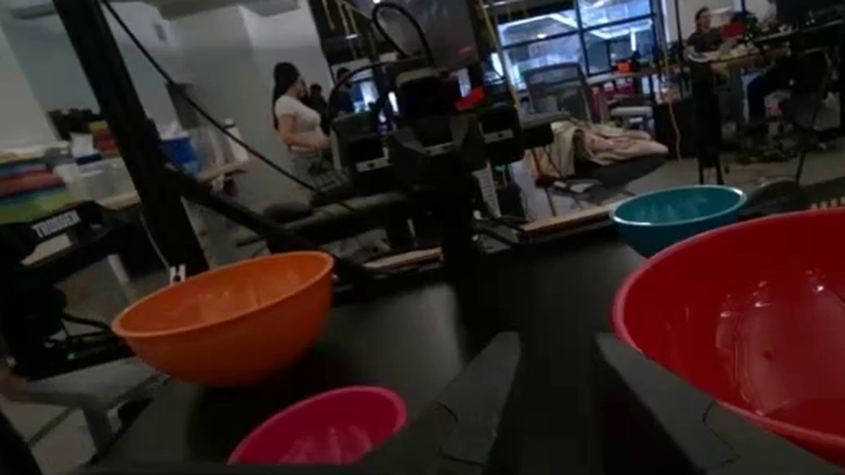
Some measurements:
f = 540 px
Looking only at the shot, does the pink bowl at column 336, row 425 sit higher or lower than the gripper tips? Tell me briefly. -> The pink bowl at column 336, row 425 is lower in the shot.
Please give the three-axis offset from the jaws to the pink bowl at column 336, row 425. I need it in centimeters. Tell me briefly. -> 13 cm left, 18 cm down and 22 cm forward.
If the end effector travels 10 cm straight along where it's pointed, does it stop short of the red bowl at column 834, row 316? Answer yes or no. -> Yes
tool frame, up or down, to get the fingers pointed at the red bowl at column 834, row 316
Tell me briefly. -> It's down.
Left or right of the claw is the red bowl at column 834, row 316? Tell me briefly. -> Easy: right.
